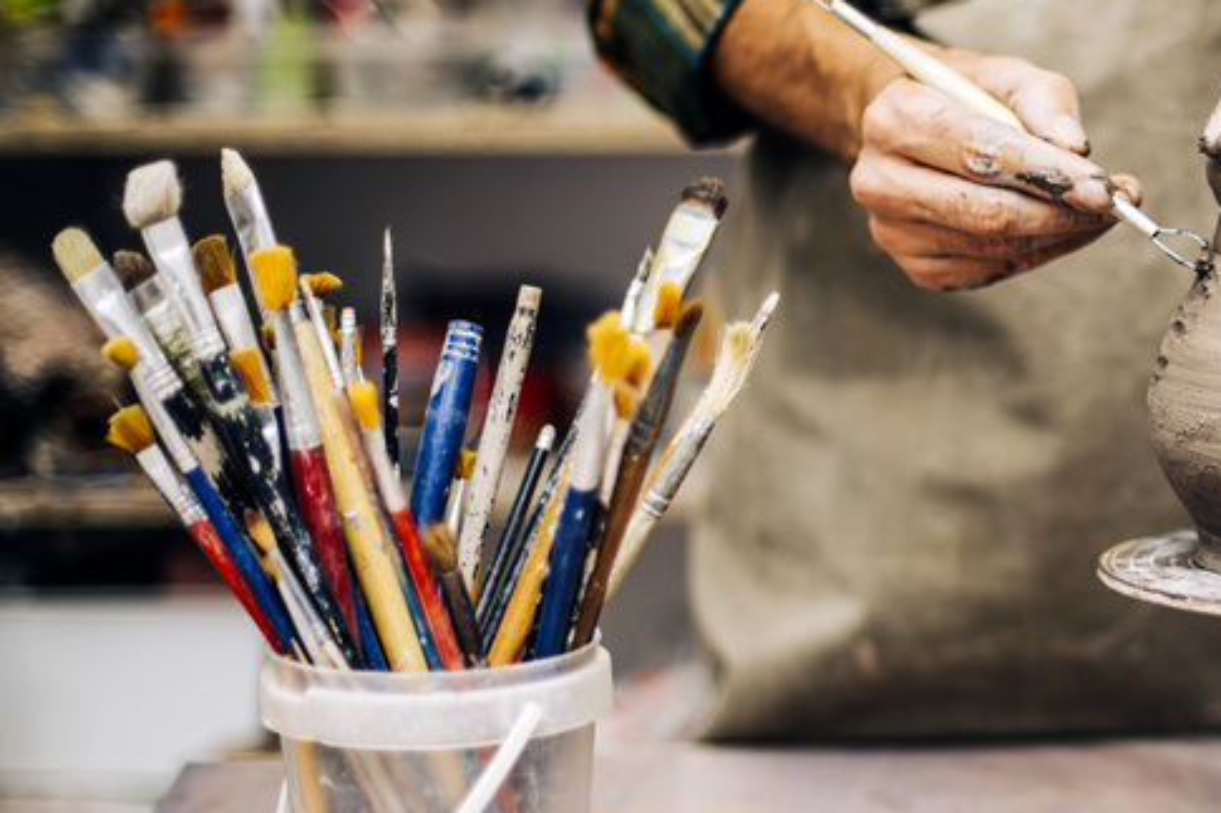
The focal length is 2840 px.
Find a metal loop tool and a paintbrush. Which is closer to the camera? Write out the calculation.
Metal loop tool: at (970, 96), depth ≈ 120.1 cm
Paintbrush: at (225, 378), depth ≈ 103.8 cm
Depths: 103.8 < 120.1
Closer to the camera: paintbrush
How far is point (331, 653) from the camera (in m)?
1.036
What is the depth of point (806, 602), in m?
1.489
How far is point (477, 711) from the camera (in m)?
1.017
